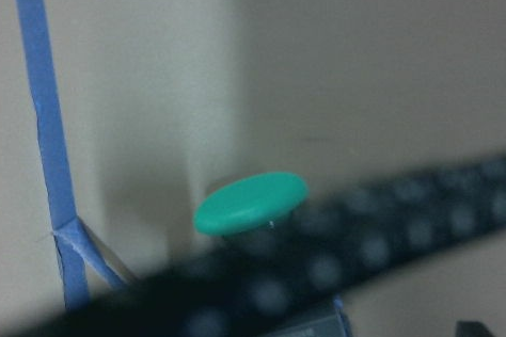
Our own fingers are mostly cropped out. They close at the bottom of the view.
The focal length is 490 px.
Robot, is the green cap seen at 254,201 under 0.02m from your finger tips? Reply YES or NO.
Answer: NO
